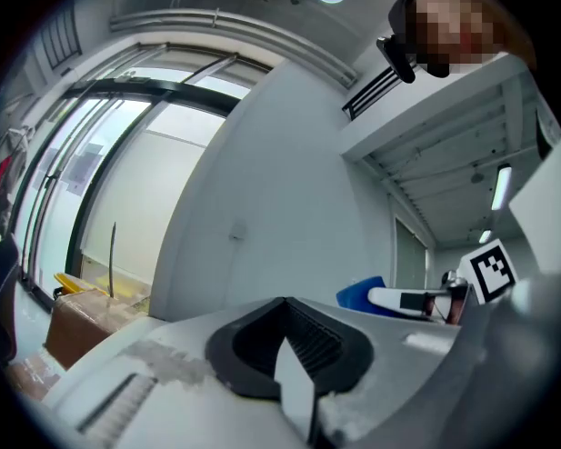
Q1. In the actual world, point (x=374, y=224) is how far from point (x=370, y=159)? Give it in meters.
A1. Roughly 0.833 meters.

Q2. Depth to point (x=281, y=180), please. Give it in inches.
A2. Roughly 37.2 inches.

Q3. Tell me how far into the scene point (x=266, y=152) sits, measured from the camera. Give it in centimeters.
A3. Roughly 94.3 centimeters.

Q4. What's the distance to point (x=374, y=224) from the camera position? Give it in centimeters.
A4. Roughly 136.9 centimeters.

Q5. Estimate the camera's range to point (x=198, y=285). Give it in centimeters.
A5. Roughly 60.9 centimeters.

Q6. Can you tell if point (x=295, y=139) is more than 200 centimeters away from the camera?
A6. No.

